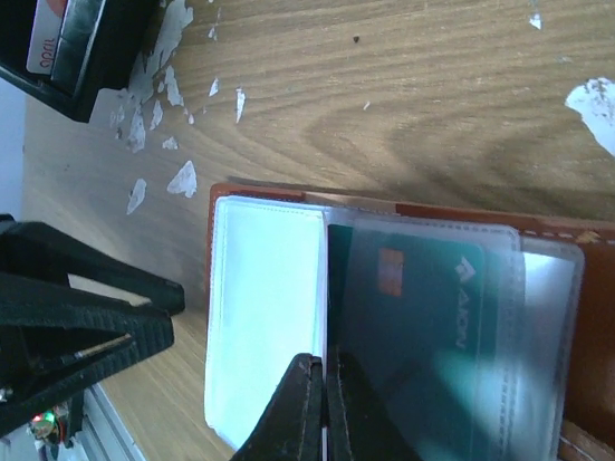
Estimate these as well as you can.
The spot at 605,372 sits 79 mm from the camera.
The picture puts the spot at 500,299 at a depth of 85 mm.
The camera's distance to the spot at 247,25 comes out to 177 mm.
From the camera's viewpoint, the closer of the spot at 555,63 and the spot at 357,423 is the spot at 357,423.
